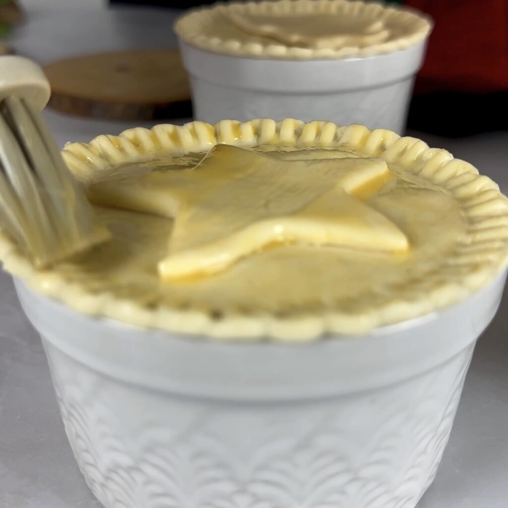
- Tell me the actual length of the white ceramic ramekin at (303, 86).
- 8.9 centimetres end to end.
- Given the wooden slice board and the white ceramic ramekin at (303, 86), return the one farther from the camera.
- My answer is the wooden slice board.
